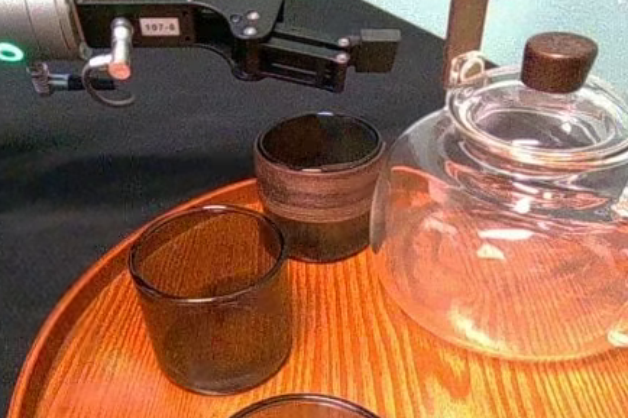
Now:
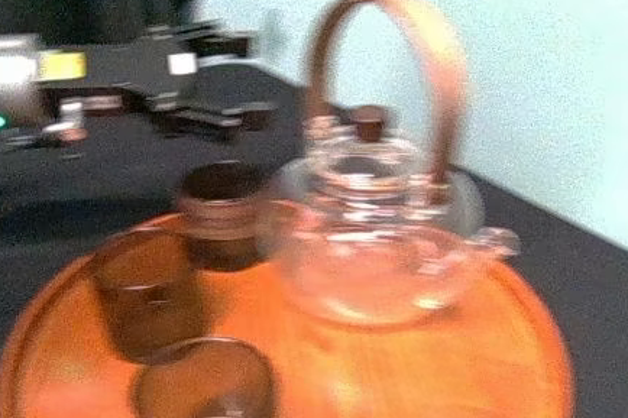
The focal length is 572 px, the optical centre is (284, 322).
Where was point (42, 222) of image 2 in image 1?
[88, 183]
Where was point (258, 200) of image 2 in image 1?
[369, 169]
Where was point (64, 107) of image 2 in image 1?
[114, 32]
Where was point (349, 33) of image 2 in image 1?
out of view
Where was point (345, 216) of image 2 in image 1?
[497, 201]
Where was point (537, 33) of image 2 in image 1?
out of view
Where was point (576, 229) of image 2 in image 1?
out of view
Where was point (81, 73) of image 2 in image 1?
out of view
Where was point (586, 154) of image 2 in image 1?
out of view
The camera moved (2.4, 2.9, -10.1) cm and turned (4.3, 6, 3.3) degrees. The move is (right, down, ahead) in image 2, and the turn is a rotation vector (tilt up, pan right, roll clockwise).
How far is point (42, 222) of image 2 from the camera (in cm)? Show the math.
Same point in image 1: (88, 183)
Lens distortion: small
With the camera's turn undone = (88, 183) rotated by (-4.3, -6, -3.3) degrees = (15, 236)
Disparity in x = 15 - 42 = -27 px
Pixels from centre = 15 - 284 = -269 px
Depth = (focal length * move right - pixels from centre * move ahead) / disparity = (572 * 2.4 - (-269) * (-10.1)) / (-27) = (1372.8 - 2716.9) / (-27) = -1344.1 / (-27) = 49.8 cm
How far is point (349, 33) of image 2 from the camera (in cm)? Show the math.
Same point in image 1: out of view, so can't triangulate
Depth by eye: about 66.5 cm
